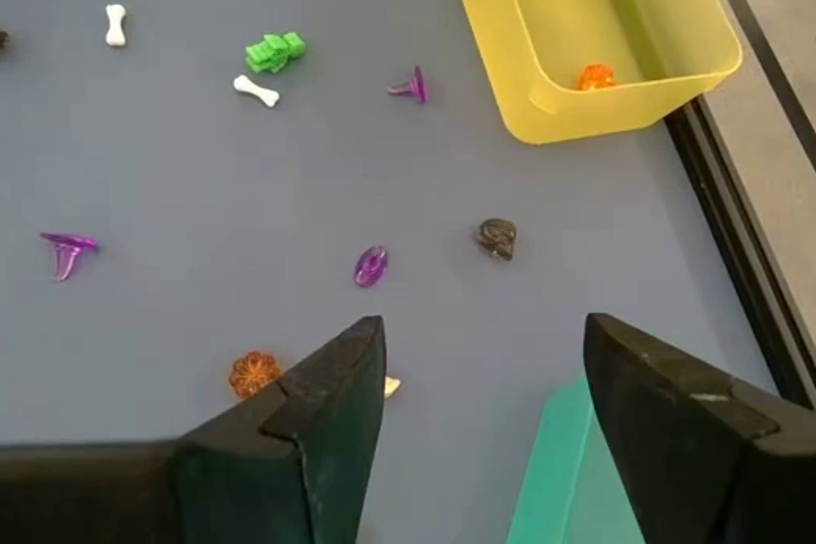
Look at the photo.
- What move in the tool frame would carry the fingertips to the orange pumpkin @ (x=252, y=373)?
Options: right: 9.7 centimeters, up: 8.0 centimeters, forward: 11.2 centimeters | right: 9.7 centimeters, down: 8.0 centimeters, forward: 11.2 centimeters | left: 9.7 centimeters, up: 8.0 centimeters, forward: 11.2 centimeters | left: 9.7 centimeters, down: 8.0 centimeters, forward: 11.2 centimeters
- left: 9.7 centimeters, down: 8.0 centimeters, forward: 11.2 centimeters
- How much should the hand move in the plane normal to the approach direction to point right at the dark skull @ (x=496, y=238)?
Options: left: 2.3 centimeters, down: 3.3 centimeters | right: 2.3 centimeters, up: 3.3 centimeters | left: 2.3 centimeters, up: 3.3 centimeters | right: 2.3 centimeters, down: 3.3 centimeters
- right: 2.3 centimeters, down: 3.3 centimeters
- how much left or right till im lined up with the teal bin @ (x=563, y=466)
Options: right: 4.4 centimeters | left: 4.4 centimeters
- right: 4.4 centimeters
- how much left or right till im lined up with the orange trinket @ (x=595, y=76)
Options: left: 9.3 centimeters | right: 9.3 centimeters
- right: 9.3 centimeters
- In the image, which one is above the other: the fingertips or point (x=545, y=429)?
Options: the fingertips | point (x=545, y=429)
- the fingertips
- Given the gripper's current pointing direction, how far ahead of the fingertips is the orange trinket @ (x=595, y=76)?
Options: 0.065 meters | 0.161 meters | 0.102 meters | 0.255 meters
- 0.255 meters
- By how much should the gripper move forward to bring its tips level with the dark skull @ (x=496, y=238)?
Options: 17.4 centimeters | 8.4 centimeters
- 17.4 centimeters
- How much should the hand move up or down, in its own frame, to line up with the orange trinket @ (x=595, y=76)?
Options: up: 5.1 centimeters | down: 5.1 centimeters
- up: 5.1 centimeters
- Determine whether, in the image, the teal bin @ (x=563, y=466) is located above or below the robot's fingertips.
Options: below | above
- below
